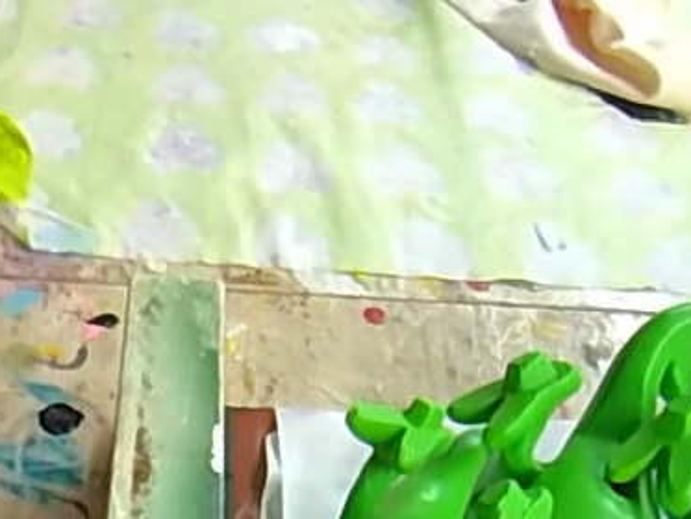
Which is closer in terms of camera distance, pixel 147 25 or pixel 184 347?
pixel 184 347

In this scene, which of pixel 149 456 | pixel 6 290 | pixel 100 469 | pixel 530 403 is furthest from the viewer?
pixel 6 290

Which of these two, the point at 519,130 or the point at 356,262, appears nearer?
the point at 356,262

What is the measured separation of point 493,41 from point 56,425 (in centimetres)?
23.2

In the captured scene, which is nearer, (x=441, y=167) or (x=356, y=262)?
(x=356, y=262)

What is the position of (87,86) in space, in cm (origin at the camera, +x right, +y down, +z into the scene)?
(-8.2, -5.5, 33.0)

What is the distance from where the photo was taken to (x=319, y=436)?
0.23 m

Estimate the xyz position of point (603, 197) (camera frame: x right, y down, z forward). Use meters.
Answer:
(0.078, -0.019, 0.329)

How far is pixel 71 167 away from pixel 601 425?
17.0 cm

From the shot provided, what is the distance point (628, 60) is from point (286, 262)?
0.16 meters

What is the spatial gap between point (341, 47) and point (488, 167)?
7.5cm

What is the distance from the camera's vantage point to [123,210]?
288 millimetres

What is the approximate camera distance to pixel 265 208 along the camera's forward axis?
0.30 metres

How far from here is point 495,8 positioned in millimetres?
412

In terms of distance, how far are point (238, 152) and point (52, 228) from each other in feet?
0.22

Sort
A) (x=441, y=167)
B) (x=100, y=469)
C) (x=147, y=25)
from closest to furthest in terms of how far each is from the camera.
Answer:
(x=100, y=469) → (x=441, y=167) → (x=147, y=25)

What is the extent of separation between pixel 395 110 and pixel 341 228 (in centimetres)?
6.8

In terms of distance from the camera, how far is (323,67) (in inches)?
14.18

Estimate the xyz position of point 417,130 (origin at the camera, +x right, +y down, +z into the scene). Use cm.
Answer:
(2.3, -4.1, 34.3)

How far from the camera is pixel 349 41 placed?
14.77 inches

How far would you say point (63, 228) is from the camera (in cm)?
27.9

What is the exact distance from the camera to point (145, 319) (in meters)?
0.18

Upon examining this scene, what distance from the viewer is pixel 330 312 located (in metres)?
0.27
